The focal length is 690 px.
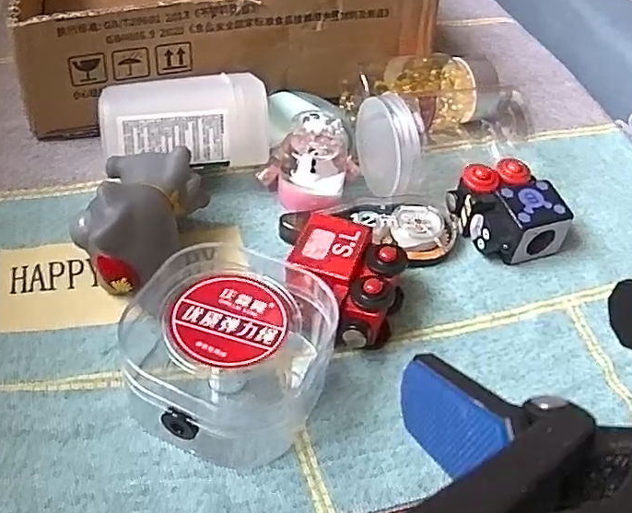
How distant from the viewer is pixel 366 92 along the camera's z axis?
404mm

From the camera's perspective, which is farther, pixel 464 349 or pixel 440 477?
pixel 464 349

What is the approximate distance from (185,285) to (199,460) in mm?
67

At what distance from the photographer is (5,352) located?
0.888 ft

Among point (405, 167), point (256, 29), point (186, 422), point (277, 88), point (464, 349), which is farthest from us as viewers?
point (277, 88)

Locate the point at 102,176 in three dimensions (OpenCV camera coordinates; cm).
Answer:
(-11.5, -4.3, 35.7)

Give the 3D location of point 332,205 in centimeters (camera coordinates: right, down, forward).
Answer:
(0.8, -2.5, 34.2)

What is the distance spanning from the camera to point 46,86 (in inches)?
13.64

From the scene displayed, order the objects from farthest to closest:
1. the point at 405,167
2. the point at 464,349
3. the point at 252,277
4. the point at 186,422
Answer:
1. the point at 405,167
2. the point at 464,349
3. the point at 252,277
4. the point at 186,422

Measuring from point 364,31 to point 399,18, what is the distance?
0.024 metres

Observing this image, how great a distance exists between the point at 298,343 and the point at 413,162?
12.9 cm

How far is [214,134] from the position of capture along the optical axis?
12.87 inches

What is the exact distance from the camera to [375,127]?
0.343 meters

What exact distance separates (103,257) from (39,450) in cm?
8.2

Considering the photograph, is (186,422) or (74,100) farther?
(74,100)

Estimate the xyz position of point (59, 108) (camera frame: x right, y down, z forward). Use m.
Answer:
(-0.142, -0.083, 0.358)

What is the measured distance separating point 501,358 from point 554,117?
0.213 metres

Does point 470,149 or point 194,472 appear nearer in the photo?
point 194,472

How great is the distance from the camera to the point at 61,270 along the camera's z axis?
12.07 inches

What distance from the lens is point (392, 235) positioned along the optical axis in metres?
0.338

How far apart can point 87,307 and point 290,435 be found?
0.110 metres

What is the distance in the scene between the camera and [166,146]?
323 millimetres

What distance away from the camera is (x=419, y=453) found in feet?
0.851
